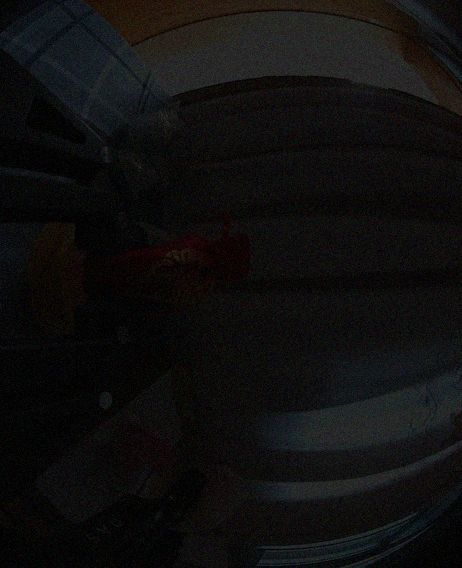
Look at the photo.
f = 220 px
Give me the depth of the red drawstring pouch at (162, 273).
0.088 m.
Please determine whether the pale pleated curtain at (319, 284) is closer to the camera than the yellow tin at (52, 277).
No.
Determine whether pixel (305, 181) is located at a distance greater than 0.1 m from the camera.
Yes.
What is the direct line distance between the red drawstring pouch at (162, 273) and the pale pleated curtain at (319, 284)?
0.255 m.
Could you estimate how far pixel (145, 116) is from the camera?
0.224 m.
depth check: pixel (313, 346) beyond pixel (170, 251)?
Yes.
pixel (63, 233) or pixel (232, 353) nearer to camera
Pixel (63, 233).
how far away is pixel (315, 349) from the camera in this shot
0.272 m.
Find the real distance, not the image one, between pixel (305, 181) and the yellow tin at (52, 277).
0.307 m.
